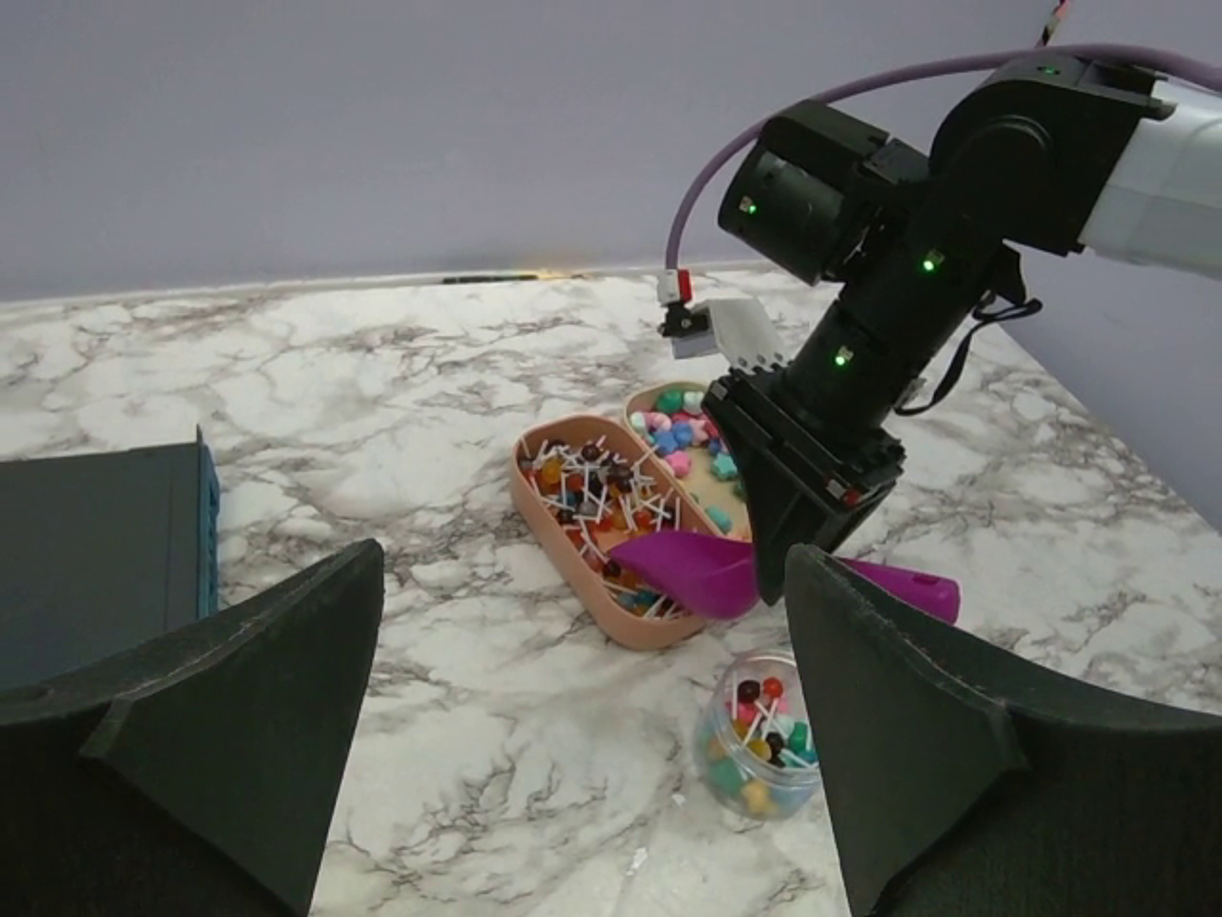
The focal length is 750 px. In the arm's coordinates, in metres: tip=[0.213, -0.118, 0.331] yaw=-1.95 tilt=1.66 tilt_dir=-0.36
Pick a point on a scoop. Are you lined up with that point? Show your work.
Scoop: pixel (707, 572)
Going straight down, the gripper lands: below the picture
Gap right in the picture ≈ 0.107 m
Gap up in the picture ≈ 0.180 m
Picture right, in the arm's axes = (cos(yaw), sin(yaw)) = (cos(-1.95), sin(-1.95)) = (-0.370, -0.929)
Picture up, in the arm's axes = (-sin(yaw), cos(yaw)) = (0.929, -0.370)
Move = gap right × picture right + gap up × picture up = 0.107 × (-0.370, -0.929) + 0.180 × (0.929, -0.370) = (0.128, -0.166) m
Goal = tip + move = (0.213, -0.118) + (0.128, -0.166) = (0.341, -0.284) m
Length of the move = √(0.128² + (-0.166)²) = 0.210 m
Lined up (within 0.02 m)? 0.210 ≥ 0.02, so no
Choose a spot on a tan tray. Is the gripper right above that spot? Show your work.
Tan tray: pixel (634, 631)
Going straight down, the gripper lands: below the picture
Gap right in the picture ≈ 0.076 m
Gap up in the picture ≈ 0.176 m
Picture right, in the arm's axes = (cos(yaw), sin(yaw)) = (cos(-1.95), sin(-1.95)) = (-0.370, -0.929)
Picture up, in the arm's axes = (-sin(yaw), cos(yaw)) = (0.929, -0.370)
Move = gap right × picture right + gap up × picture up = 0.076 × (-0.370, -0.929) + 0.176 × (0.929, -0.370) = (0.135, -0.136) m
Goal = tip + move = (0.213, -0.118) + (0.135, -0.136) = (0.348, -0.254) m
Length of the move = √(0.135² + (-0.136)²) = 0.192 m
Lined up (within 0.02 m)? 0.192 ≥ 0.02, so no
